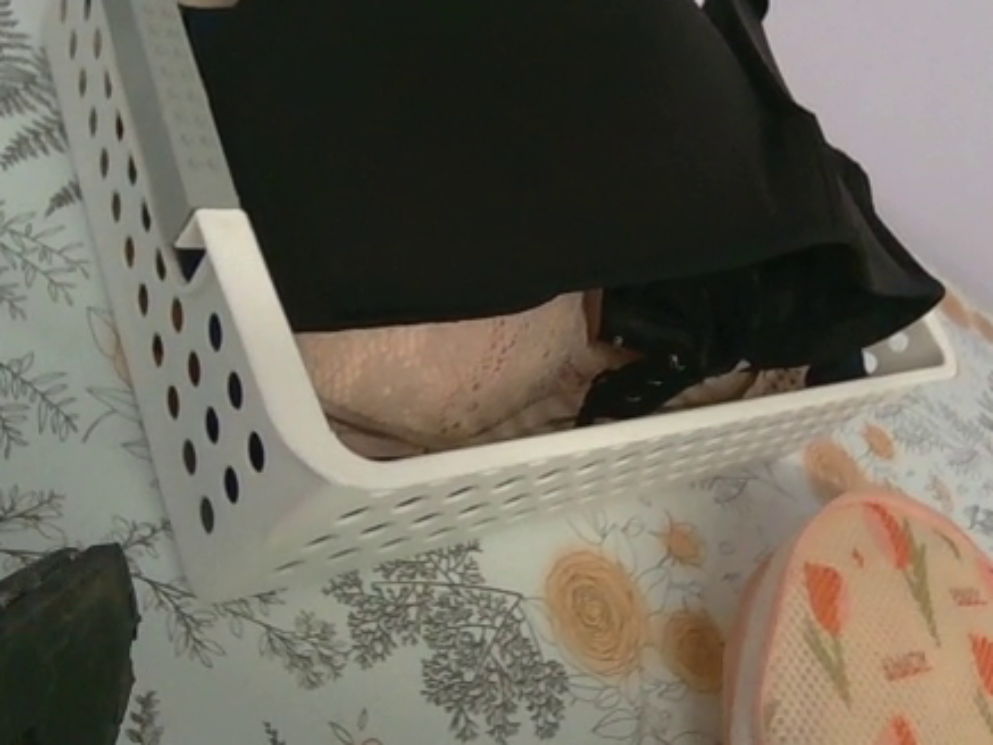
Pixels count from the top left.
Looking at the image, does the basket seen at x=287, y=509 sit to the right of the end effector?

No

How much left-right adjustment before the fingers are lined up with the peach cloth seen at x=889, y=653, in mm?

Right: 96 millimeters

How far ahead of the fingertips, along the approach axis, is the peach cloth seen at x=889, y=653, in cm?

15.1 centimeters

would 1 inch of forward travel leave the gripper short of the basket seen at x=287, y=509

Yes

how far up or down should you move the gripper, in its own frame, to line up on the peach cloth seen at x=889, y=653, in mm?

Down: 174 millimeters

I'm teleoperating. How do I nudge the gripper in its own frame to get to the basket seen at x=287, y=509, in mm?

Left: 59 millimeters; down: 59 millimeters; forward: 81 millimeters

